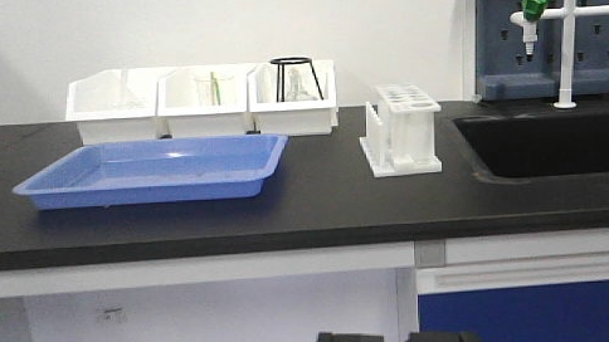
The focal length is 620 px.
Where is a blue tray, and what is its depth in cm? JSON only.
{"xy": [217, 166], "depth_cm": 98.1}
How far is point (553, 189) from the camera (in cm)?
80.9
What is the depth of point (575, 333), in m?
0.814
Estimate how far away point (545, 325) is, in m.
0.806
